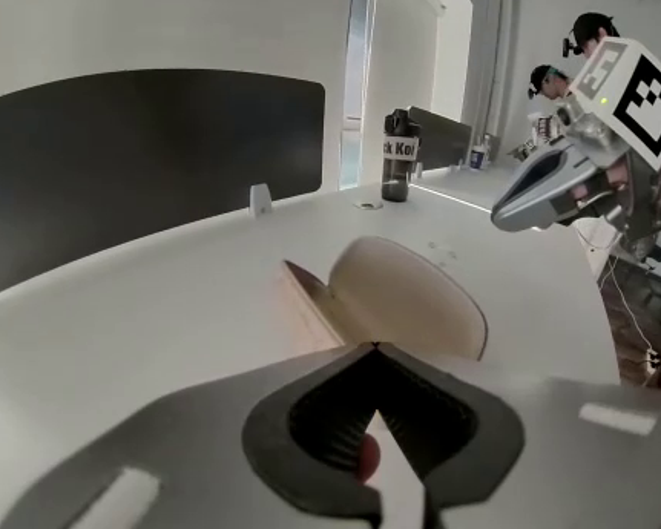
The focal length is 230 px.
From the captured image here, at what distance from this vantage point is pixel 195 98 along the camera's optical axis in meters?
0.278

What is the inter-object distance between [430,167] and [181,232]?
917mm

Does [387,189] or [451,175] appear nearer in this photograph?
[387,189]

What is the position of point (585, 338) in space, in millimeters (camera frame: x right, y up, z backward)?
(285, -99, -167)

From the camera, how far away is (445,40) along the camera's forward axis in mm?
974

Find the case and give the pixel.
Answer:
(388, 299)

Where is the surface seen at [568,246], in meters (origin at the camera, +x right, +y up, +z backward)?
(0.514, 0.026, -0.344)

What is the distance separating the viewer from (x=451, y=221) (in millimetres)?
439

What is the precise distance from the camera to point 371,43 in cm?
68.4

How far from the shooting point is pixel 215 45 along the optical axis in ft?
1.227

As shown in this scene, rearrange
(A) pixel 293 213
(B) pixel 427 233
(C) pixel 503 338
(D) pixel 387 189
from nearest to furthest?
(C) pixel 503 338 → (B) pixel 427 233 → (A) pixel 293 213 → (D) pixel 387 189

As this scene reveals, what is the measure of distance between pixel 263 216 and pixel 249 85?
0.757 feet

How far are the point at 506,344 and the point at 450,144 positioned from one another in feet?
3.587

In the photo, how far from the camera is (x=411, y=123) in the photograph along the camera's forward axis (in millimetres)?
430

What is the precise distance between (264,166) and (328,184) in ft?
1.438

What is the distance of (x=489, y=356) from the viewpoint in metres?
0.177

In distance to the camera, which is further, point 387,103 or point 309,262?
point 387,103

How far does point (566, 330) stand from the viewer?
0.182m
